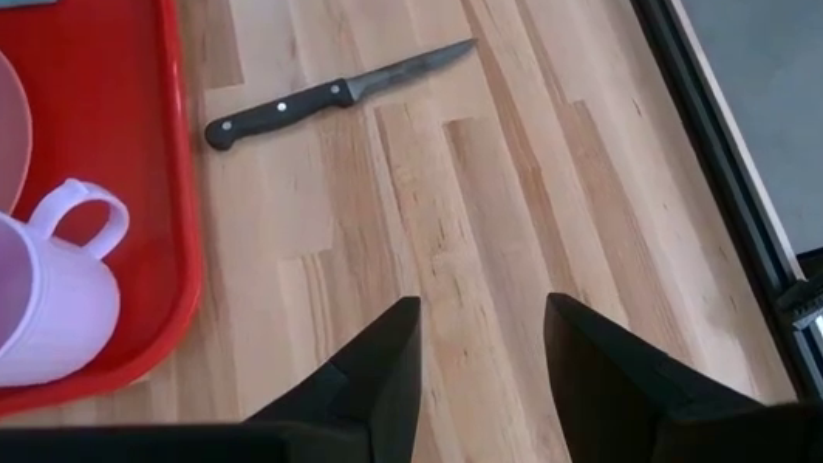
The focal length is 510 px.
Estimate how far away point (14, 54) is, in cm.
35.8
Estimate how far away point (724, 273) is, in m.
0.356
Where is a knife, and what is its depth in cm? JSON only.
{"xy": [339, 93], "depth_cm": 36.1}
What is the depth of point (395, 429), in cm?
7.3
